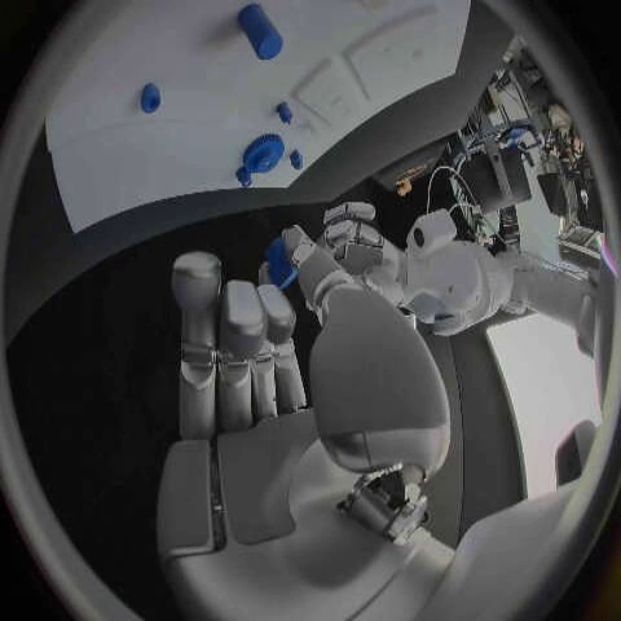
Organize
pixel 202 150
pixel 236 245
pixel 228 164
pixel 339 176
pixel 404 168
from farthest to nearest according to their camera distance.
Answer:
pixel 404 168
pixel 236 245
pixel 339 176
pixel 228 164
pixel 202 150

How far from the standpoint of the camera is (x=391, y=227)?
2.377m

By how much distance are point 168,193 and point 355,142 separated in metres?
0.353

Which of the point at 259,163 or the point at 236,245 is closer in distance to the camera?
the point at 259,163

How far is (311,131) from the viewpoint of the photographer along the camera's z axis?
0.679ft

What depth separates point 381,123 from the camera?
0.809ft

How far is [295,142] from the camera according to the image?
21.9cm

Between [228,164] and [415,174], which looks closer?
[228,164]

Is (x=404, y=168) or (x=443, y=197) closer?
(x=404, y=168)

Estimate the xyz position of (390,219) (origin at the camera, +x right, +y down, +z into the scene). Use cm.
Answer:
(128.6, -111.1, 234.6)

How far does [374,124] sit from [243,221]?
0.641 meters

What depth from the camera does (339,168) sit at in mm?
409

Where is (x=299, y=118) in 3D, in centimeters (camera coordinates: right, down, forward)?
(-0.8, -19.6, 17.1)

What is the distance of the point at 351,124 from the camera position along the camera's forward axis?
22.2 cm

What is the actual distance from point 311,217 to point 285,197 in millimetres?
746

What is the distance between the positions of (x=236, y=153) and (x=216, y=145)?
0.036m

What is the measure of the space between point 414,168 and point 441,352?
1.657m

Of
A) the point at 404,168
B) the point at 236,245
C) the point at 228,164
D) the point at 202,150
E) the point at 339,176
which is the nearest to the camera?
the point at 202,150

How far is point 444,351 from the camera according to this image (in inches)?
66.17

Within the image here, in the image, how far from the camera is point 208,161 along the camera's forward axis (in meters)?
0.160

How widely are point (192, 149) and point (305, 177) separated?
0.982 feet

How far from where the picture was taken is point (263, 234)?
2.630ft

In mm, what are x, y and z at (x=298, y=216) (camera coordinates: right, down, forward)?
(-49, -469, 1032)
